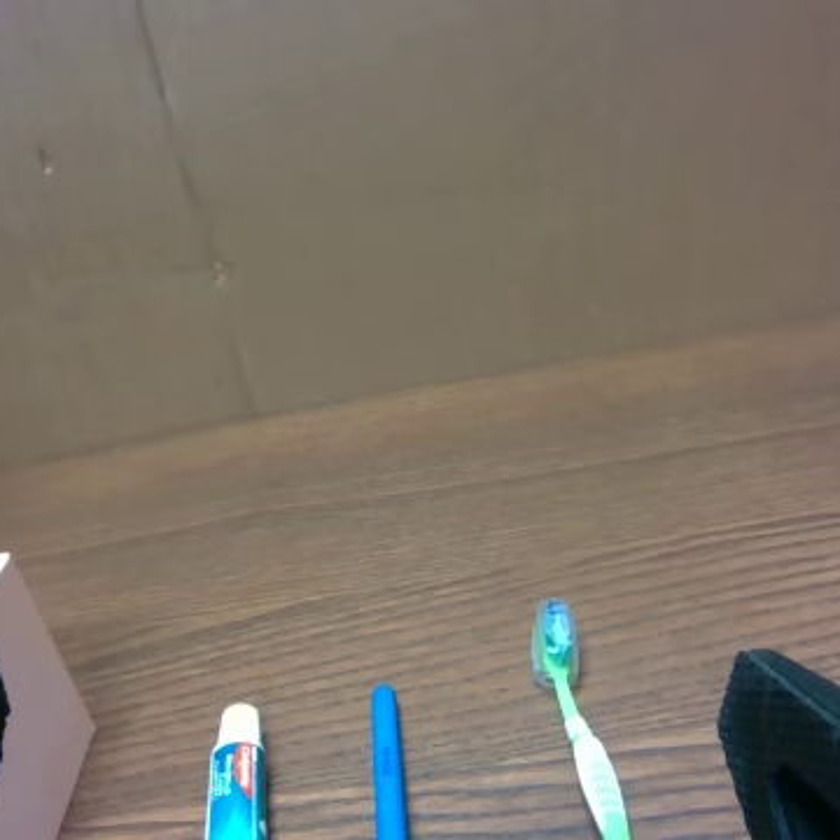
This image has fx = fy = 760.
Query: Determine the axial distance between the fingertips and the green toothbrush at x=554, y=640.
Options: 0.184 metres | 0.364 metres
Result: 0.184 metres
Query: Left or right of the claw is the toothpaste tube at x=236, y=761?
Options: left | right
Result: left
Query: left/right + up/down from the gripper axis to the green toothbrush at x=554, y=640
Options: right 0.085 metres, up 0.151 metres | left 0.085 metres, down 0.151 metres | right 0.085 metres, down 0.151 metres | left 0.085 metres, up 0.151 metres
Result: right 0.085 metres, down 0.151 metres
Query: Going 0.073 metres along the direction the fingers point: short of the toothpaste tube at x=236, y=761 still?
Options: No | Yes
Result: Yes
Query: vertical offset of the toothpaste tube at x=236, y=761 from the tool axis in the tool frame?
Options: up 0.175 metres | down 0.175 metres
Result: down 0.175 metres
